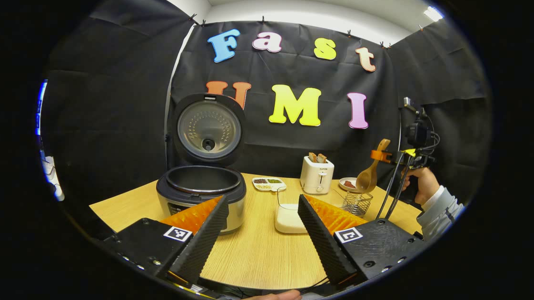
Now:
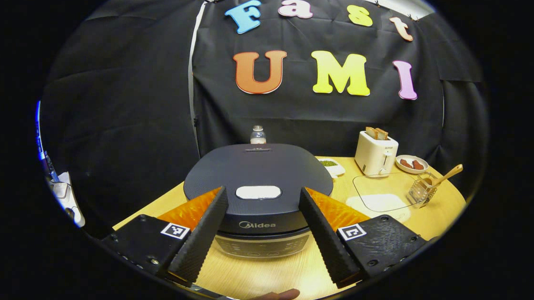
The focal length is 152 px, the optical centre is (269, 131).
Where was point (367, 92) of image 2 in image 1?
[317, 123]
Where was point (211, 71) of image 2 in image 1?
[186, 94]
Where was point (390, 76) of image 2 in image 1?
[342, 108]
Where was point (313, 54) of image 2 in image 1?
[274, 87]
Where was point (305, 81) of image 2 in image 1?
[263, 111]
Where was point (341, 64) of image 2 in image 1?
[297, 98]
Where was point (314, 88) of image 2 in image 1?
[270, 118]
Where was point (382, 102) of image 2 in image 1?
[331, 132]
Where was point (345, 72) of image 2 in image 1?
[299, 105]
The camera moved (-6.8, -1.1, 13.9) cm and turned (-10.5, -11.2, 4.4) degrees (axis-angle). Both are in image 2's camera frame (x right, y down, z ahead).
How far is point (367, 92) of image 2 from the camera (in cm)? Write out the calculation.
In image 1: (317, 123)
Lens distortion: too large to triangulate
Estimated depth ≈ 68.0 cm
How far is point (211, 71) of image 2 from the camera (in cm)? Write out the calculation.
In image 1: (186, 94)
Lens distortion: too large to triangulate
Estimated depth ≈ 80.4 cm
